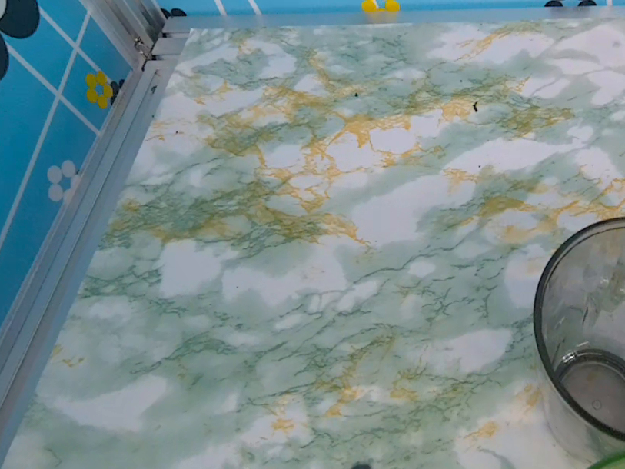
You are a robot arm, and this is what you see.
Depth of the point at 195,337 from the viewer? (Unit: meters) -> 0.398
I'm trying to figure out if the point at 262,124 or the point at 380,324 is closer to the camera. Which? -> point at 380,324
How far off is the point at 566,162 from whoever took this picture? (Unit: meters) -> 0.366
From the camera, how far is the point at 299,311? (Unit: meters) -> 0.381
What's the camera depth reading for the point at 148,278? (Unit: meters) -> 0.432
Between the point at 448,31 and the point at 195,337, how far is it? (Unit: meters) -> 0.320
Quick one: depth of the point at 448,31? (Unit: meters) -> 0.468
